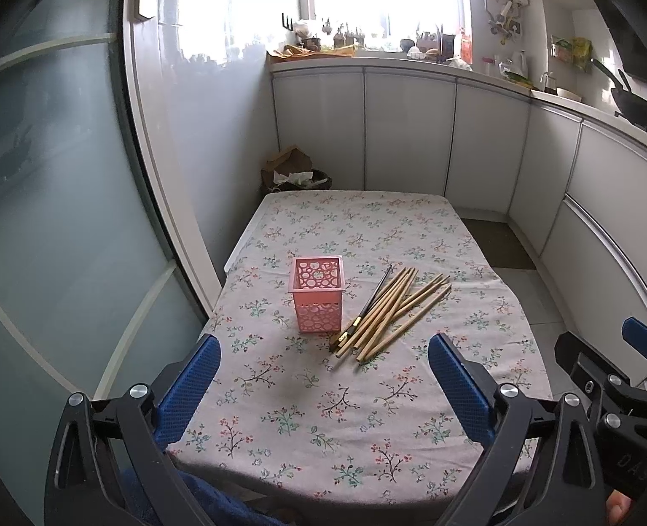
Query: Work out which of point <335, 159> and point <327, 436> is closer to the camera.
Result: Point <327, 436>, it seems.
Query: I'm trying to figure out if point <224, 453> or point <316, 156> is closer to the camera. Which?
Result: Point <224, 453>, I think.
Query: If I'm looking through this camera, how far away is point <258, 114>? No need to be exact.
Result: 0.87 metres, roughly.
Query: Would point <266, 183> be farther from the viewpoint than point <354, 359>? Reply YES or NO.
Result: YES
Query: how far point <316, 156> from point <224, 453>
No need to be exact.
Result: It comes to 1.16 metres.
